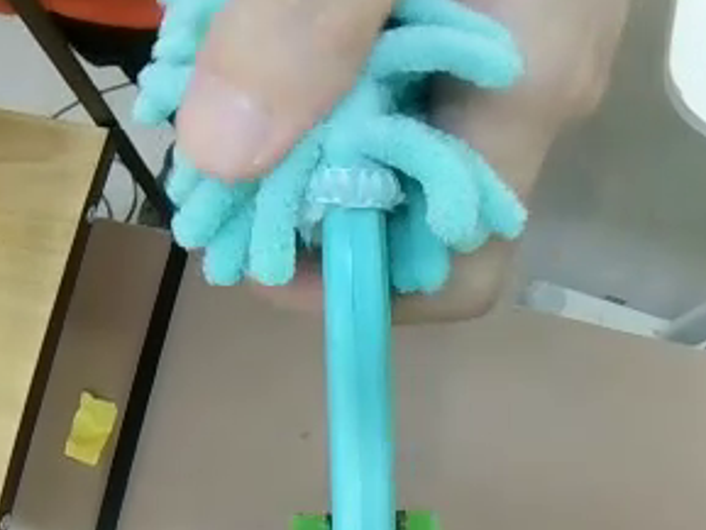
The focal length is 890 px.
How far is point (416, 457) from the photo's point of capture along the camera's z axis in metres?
0.47

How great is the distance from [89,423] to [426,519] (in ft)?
1.23

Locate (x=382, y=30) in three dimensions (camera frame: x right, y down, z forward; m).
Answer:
(0.005, -0.036, 0.133)

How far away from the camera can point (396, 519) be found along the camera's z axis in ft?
0.41

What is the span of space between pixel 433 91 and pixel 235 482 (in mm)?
365

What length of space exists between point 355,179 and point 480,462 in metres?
0.36

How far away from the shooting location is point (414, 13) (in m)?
0.14

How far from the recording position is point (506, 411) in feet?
1.56

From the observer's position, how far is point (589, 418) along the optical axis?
1.553ft

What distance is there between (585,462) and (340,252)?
37.4 centimetres

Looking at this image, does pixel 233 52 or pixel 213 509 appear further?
pixel 213 509

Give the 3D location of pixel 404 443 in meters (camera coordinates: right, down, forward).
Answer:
(0.028, 0.097, 0.471)

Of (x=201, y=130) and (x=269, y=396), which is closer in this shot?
(x=201, y=130)

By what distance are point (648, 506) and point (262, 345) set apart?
23.5cm

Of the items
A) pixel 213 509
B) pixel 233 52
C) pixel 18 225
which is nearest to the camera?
pixel 233 52

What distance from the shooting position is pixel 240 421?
47.4 cm

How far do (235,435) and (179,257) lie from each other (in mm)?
106

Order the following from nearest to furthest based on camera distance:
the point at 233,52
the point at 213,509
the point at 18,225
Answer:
the point at 233,52
the point at 18,225
the point at 213,509

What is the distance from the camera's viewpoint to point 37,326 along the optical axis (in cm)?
32.5

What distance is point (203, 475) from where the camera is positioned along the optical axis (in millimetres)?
467

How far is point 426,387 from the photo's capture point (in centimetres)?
47.9

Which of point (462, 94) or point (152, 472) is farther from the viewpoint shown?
point (152, 472)

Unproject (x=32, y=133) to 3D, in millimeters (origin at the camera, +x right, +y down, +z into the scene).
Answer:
(-132, -56, 346)
